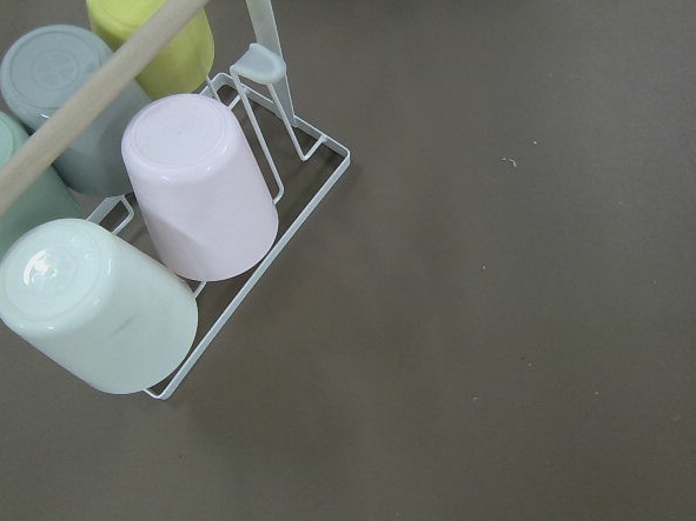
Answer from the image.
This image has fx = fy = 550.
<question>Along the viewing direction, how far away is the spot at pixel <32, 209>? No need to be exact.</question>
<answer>0.28 metres.</answer>
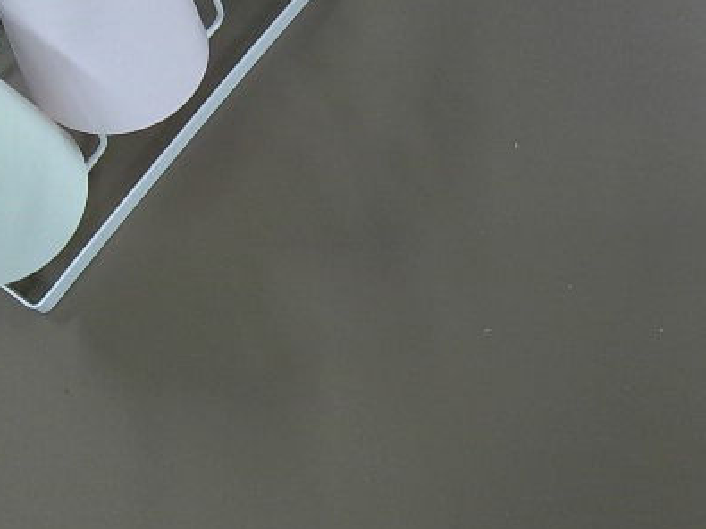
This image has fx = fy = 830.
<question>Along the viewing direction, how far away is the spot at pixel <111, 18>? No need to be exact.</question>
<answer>0.28 metres.</answer>
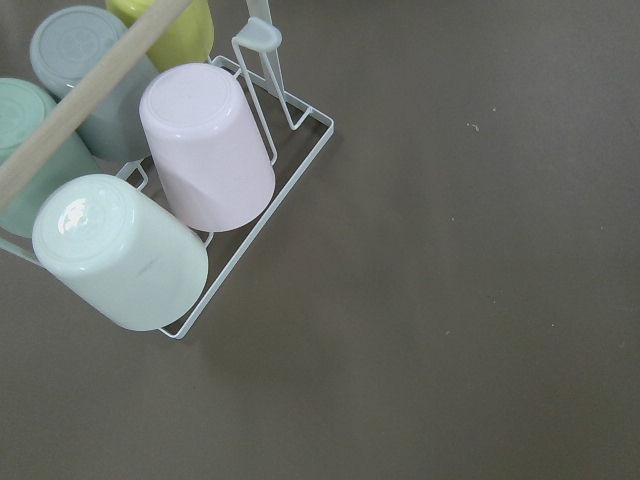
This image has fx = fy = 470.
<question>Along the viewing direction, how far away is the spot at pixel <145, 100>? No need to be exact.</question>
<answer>0.25 metres.</answer>
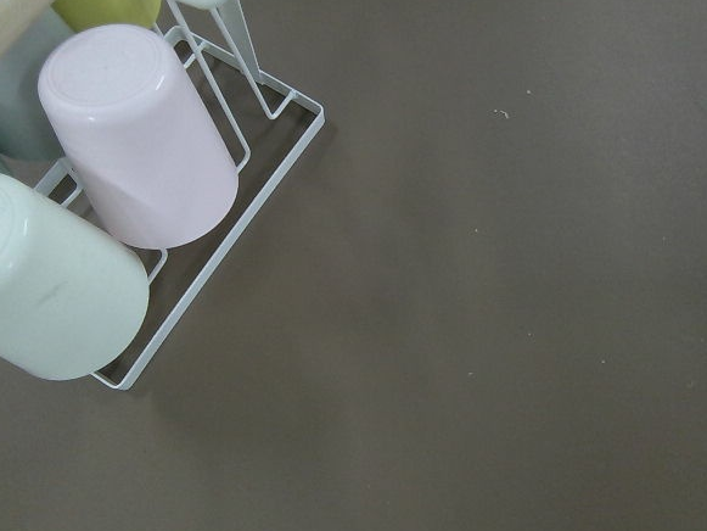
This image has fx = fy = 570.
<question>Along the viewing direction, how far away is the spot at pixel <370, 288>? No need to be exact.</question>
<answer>0.36 metres.</answer>
